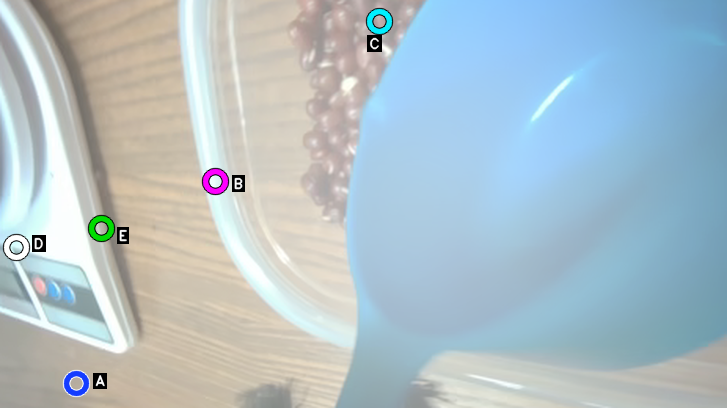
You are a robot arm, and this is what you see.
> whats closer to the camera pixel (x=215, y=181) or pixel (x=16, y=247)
It looks like pixel (x=215, y=181) is nearer.
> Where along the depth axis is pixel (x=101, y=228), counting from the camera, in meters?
0.268 metres from the camera.
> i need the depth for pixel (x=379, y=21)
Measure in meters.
Roughly 0.136 metres from the viewpoint.
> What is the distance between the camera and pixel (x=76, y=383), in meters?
About 0.359 metres from the camera.
